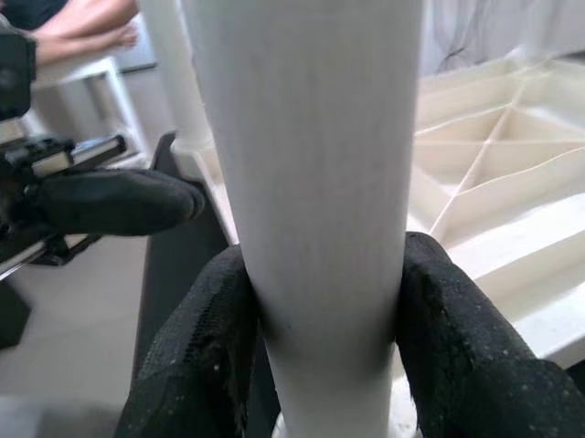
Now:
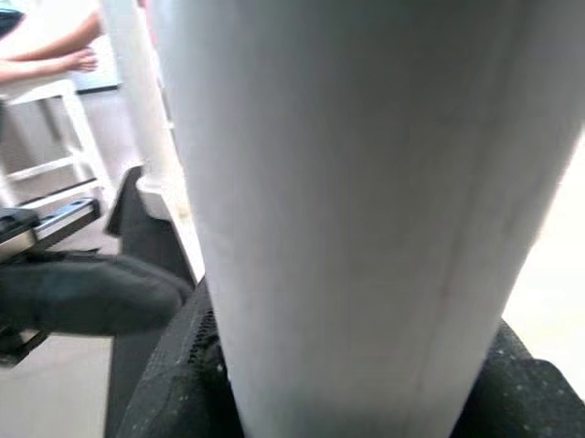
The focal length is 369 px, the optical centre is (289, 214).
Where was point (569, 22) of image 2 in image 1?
out of view
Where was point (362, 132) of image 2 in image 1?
out of view
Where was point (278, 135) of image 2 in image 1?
out of view
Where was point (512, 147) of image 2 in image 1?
out of view
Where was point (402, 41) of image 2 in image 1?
out of view
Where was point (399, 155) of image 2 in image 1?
out of view
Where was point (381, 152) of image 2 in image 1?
out of view
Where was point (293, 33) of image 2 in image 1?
out of view
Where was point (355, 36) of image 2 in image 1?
out of view
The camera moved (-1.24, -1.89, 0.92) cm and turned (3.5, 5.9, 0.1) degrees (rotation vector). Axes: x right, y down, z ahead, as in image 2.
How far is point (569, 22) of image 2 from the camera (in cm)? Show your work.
Match in image 1: out of view, so can't triangulate
Estimated depth ≈ 3.5 cm
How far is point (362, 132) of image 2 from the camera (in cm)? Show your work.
Match in image 1: out of view, so can't triangulate
Estimated depth ≈ 3.9 cm
